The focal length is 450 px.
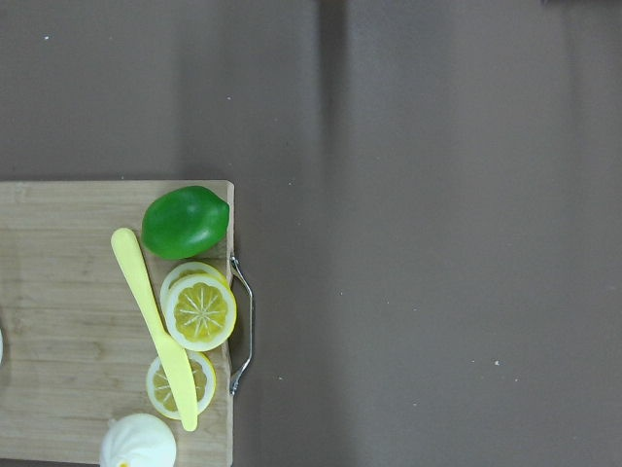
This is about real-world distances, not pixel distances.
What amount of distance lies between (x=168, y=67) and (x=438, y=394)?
36.1 centimetres

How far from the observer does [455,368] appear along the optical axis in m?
0.364

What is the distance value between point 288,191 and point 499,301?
0.194 meters

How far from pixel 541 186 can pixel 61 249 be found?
403 millimetres

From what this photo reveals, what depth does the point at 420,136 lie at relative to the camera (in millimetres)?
372

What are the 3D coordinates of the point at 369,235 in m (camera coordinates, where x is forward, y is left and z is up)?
(0.374, -0.048, -0.003)

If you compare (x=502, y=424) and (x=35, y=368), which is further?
(x=35, y=368)

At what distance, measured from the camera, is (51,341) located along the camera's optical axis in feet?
1.254

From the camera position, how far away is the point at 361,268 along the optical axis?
374 millimetres

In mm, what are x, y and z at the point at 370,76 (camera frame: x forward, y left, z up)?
(378, -49, 131)

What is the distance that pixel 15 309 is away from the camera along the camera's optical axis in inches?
15.22

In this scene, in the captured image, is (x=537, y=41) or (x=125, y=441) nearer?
(x=125, y=441)

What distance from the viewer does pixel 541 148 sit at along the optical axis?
0.362 metres

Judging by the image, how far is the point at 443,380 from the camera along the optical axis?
0.365m

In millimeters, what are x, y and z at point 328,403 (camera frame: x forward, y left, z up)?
(374, -13, -142)

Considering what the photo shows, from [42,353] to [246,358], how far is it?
175 mm

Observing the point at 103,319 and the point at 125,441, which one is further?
the point at 103,319

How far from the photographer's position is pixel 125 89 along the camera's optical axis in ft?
1.310

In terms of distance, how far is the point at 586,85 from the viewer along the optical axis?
360mm

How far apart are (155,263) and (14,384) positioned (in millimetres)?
164

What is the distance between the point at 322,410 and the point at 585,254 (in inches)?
9.72
